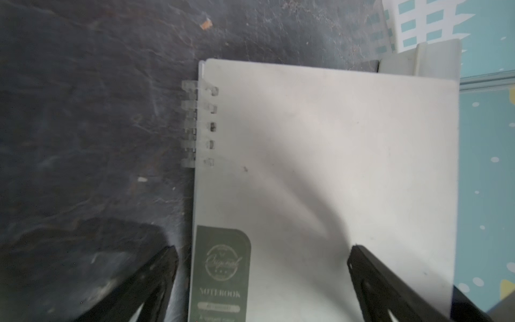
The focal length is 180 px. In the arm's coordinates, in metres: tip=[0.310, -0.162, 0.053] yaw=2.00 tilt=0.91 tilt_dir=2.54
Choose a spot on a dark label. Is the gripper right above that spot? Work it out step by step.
Dark label: at (221, 267)
Where the gripper would land: (249, 251)
Error right in the image: about -0.010 m
Error up in the image: about -0.010 m
Image right, in the arm's axes = (cos(yaw), sin(yaw)) = (cos(2.00), sin(2.00)) = (-0.416, 0.909)
Image up, in the arm's axes = (-sin(yaw), cos(yaw)) = (-0.909, -0.416)
Move = error right * image right + error up * image up = -0.010 * (-0.416, 0.909) + (-0.010) * (-0.909, -0.416) = (0.013, -0.005) m
Goal = tip + move = (0.310, -0.162) + (0.013, -0.005) = (0.323, -0.167) m
Length of the move = sqrt(0.013^2 + (-0.005)^2) = 0.014 m
Lined up (within 0.02 m)? 0.014 < 0.02, so yes
